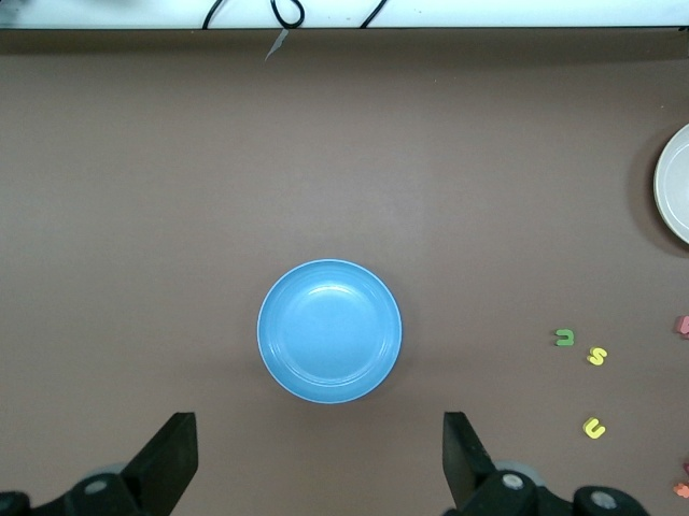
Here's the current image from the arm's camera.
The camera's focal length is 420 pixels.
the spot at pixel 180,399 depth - 0.593 m
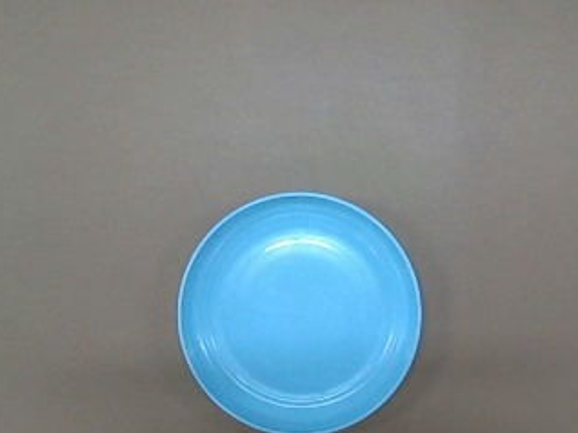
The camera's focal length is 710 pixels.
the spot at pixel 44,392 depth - 0.612 m
